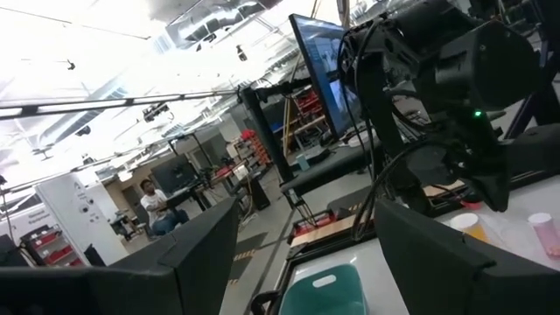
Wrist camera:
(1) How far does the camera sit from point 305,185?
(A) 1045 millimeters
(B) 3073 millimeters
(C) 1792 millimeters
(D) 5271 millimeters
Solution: (A) 1045 millimeters
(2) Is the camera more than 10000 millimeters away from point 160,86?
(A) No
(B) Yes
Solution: (A) No
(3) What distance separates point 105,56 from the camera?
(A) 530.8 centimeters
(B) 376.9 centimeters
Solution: (B) 376.9 centimeters
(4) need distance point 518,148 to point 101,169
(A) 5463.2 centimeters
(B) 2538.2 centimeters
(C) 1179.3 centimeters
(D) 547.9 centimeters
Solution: (D) 547.9 centimeters
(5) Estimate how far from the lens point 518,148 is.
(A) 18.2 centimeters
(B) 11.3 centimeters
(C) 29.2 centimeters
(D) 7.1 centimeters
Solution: (C) 29.2 centimeters
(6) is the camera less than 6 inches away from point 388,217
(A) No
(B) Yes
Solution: (B) Yes
